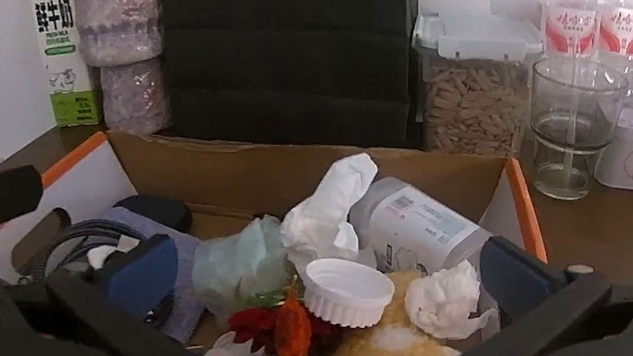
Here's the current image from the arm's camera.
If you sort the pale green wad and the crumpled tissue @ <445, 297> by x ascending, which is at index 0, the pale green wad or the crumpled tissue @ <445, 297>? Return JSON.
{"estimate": "the pale green wad"}
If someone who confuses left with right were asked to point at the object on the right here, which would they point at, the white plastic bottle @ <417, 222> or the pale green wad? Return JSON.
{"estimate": "the pale green wad"}
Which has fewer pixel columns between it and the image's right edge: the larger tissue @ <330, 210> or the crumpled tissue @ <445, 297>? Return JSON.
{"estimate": "the crumpled tissue"}
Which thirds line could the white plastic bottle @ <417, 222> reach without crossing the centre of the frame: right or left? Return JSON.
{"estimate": "right"}
